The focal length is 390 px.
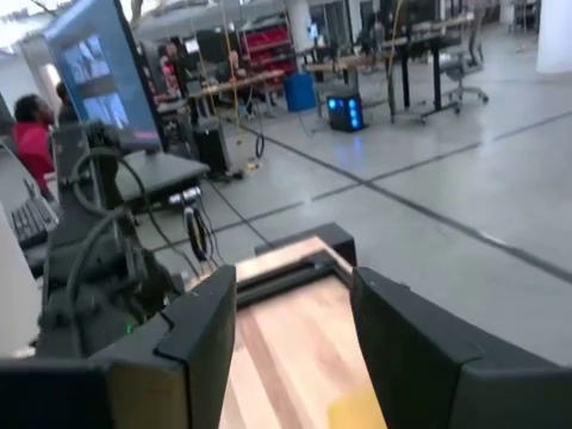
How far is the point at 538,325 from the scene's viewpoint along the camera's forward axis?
5.803ft

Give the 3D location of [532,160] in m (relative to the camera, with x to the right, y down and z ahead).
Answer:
(2.073, -0.459, 3.413)

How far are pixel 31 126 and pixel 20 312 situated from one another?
2564 mm

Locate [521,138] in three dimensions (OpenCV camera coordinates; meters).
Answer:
(2.281, -0.737, 3.920)

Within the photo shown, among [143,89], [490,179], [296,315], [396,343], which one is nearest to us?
[396,343]

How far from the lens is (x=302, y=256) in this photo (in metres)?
0.880

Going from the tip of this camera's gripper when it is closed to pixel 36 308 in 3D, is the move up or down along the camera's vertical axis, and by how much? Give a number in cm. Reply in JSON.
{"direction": "down", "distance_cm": 11.3}

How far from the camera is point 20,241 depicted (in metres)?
1.079

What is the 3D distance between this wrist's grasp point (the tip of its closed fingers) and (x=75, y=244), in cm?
28.9

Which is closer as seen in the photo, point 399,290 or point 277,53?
point 399,290

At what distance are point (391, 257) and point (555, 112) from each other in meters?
3.364

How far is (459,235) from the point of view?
254.4 centimetres

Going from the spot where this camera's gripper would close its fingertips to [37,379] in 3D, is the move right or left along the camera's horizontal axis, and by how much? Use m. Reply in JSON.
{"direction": "left", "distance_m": 0.025}

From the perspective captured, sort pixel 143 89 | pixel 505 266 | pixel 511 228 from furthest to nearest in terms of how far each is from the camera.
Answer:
pixel 511 228 > pixel 505 266 > pixel 143 89

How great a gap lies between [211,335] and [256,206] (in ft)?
11.342

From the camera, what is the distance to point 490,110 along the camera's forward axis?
4996 millimetres

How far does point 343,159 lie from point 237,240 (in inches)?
71.75

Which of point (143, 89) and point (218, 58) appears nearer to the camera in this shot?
point (143, 89)

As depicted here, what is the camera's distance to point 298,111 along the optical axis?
6617 mm

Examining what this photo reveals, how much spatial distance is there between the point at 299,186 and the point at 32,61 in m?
3.512

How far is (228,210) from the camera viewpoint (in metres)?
3.548

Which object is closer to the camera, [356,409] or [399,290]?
[399,290]

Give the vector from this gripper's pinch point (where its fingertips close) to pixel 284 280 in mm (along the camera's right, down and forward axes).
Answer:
(-8, 120, 703)

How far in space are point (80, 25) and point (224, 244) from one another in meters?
2.054

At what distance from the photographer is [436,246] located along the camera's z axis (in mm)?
2471

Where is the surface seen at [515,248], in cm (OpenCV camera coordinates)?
(131.5, 19.6, 231.7)

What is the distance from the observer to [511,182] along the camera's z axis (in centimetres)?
308.7
